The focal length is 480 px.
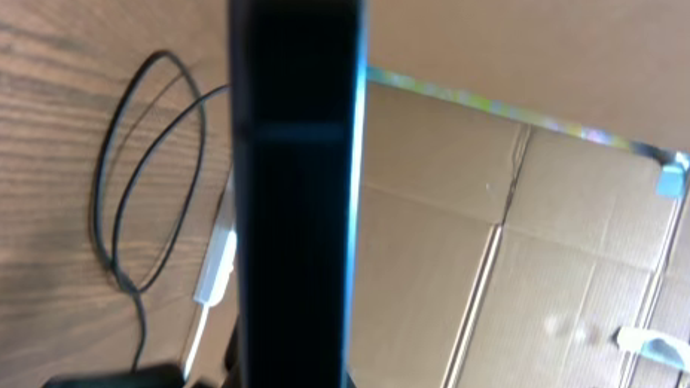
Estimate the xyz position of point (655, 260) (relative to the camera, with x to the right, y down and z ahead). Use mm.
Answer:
(612, 134, 1015)

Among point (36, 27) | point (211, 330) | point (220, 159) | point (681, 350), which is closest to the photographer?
point (36, 27)

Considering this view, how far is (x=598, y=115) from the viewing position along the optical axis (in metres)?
0.943

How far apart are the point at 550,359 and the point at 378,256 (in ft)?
1.317

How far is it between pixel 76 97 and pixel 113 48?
0.044 metres

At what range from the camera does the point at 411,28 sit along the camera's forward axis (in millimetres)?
776

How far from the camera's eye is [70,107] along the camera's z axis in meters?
0.268

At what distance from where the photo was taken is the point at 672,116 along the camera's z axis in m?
0.854

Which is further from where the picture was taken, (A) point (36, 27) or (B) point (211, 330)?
(B) point (211, 330)

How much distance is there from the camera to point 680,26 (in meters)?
0.587

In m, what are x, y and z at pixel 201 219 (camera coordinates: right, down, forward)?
(-0.168, 0.030, 0.552)

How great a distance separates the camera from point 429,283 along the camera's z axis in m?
1.029

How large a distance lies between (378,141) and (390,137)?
2.7 cm

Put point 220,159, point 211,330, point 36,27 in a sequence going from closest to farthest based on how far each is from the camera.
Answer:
point 36,27 < point 220,159 < point 211,330

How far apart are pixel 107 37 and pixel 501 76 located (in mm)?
738

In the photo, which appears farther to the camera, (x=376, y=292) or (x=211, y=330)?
(x=376, y=292)

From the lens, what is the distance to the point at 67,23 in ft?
0.804

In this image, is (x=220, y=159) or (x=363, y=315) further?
(x=363, y=315)

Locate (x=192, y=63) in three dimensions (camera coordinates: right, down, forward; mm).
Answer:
(-133, -114, 413)

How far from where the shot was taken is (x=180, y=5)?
0.363 m

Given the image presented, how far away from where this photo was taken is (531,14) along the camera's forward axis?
0.644 meters

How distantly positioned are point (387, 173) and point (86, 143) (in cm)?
79.4

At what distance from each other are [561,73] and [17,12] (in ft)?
2.551
